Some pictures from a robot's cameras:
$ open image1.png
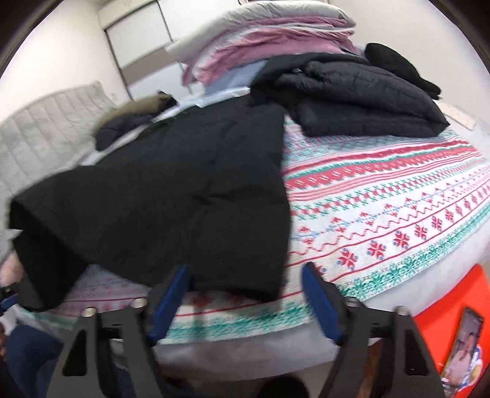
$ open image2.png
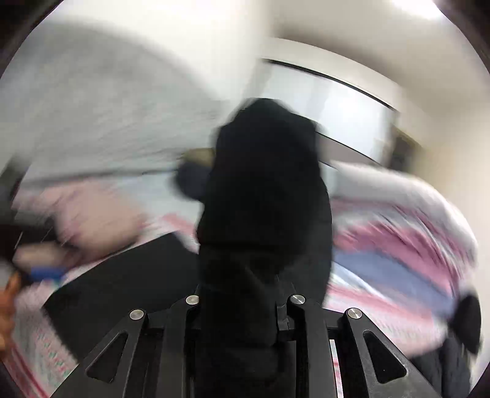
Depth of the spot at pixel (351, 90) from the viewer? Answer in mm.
1605
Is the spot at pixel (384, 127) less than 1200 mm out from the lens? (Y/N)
N
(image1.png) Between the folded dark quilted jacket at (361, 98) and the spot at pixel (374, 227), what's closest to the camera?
spot at pixel (374, 227)
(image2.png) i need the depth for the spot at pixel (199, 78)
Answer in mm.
1053
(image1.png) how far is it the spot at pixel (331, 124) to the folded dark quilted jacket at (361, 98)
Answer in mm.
65
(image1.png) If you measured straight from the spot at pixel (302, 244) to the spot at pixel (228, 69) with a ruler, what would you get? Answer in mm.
825
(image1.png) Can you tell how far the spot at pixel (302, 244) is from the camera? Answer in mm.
141
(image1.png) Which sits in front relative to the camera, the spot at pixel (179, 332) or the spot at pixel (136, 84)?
spot at pixel (179, 332)
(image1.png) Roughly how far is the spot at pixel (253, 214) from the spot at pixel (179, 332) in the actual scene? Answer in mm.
110
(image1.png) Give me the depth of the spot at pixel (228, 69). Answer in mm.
649
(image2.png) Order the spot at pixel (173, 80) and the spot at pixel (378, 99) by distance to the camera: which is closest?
spot at pixel (173, 80)
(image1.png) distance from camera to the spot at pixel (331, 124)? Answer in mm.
237
